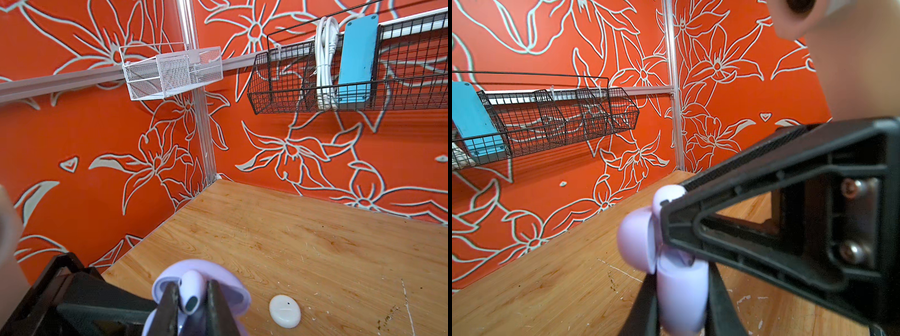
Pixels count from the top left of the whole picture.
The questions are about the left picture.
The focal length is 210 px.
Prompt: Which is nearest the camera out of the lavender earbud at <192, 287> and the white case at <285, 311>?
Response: The lavender earbud.

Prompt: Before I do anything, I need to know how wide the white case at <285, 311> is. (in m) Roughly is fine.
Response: 0.05 meters.

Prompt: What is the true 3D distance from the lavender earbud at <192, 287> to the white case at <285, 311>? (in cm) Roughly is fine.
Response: 36 centimeters.

